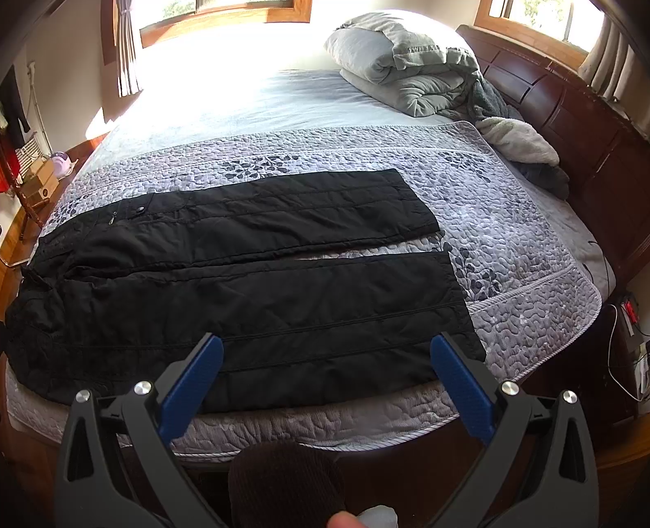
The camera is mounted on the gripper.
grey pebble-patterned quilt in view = Y.
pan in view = N.
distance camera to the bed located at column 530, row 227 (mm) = 472
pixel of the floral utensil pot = Not in view.
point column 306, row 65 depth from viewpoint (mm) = 1452
